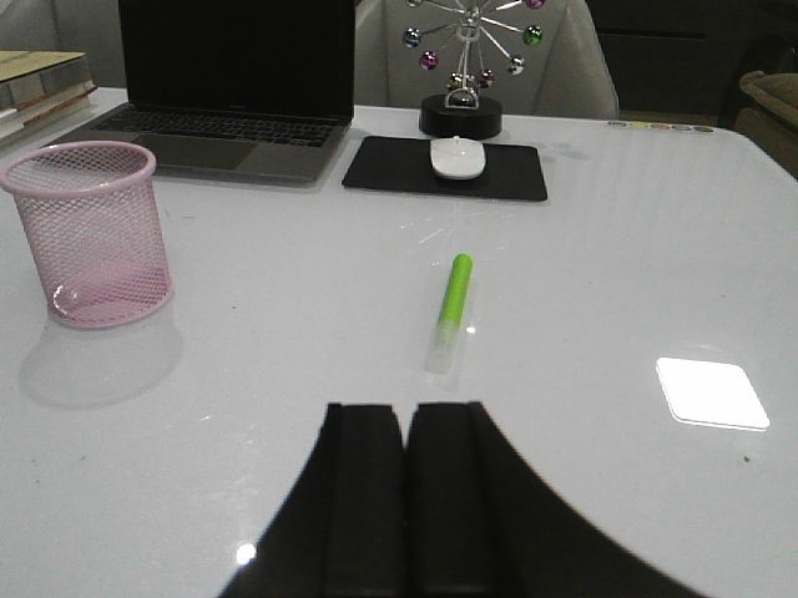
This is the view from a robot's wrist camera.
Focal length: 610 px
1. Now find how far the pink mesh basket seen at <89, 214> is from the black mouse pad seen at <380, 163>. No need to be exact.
~14 in
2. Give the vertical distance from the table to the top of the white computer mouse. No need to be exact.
Its top is 1 in up.
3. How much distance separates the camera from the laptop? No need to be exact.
Looks like 31 in.
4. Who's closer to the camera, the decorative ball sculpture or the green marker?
It looks like the green marker is nearer.
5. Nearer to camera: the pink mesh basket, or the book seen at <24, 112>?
The pink mesh basket.
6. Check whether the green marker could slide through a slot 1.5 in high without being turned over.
Yes
